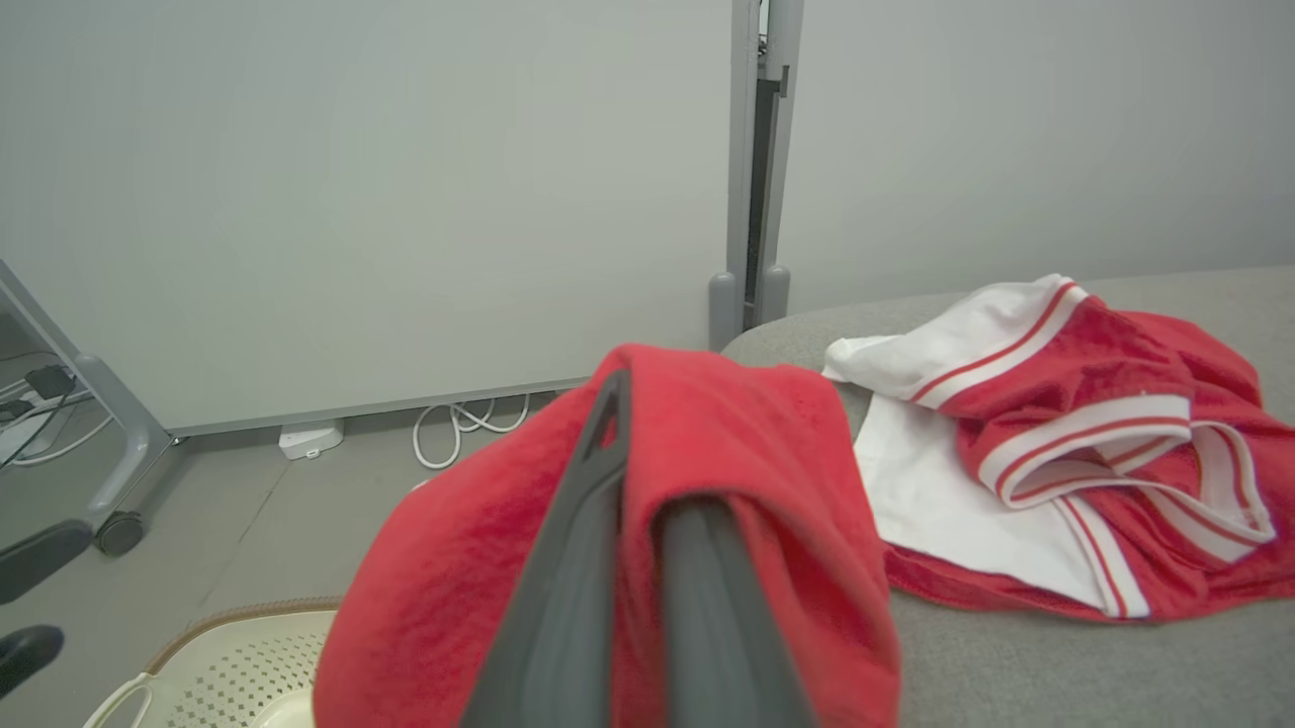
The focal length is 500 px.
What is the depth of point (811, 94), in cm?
57.4
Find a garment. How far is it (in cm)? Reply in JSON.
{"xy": [1076, 456], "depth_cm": 22.1}
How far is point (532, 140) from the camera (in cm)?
57.8
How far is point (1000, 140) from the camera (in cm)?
61.5
